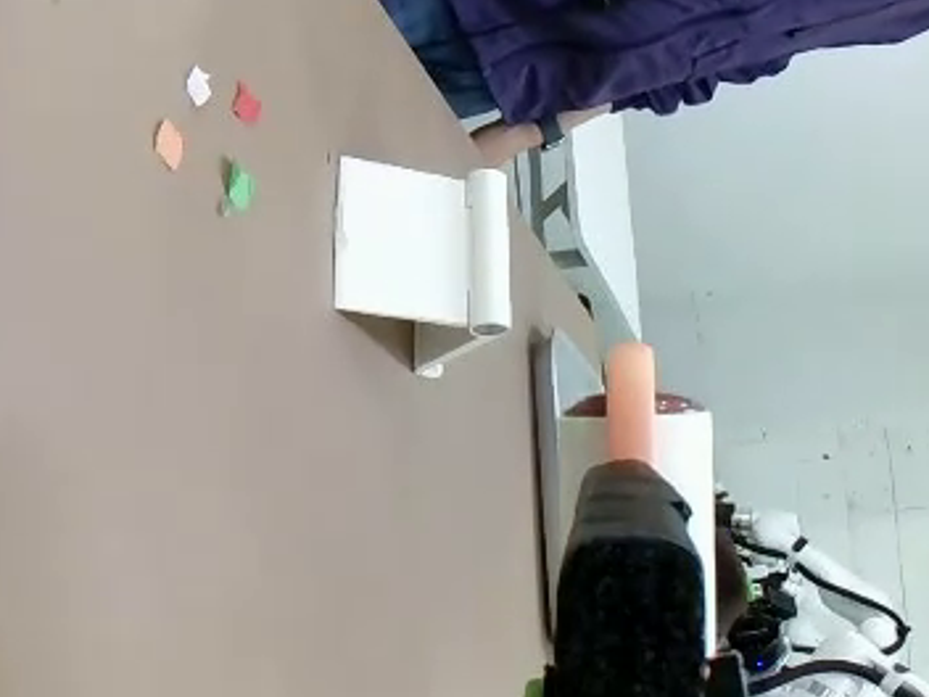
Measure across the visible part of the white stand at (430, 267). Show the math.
Physical size ≈ 10.6 cm
Edge pixels: (336, 267), (508, 267)
Apparent size = 508 − 336 = 172 px
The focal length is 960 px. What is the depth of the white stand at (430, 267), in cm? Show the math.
Distance from the camera = focal length × physical size / apparent size = 960 × 10.6 / 172 = 59.2 cm
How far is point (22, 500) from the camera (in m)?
0.290
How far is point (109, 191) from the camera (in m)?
0.351
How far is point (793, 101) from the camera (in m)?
3.127
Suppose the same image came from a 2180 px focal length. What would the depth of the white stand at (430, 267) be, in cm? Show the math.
Distance from the camera = focal length × physical size / apparent size = 2180 × 10.6 / 172 = 134.3 cm
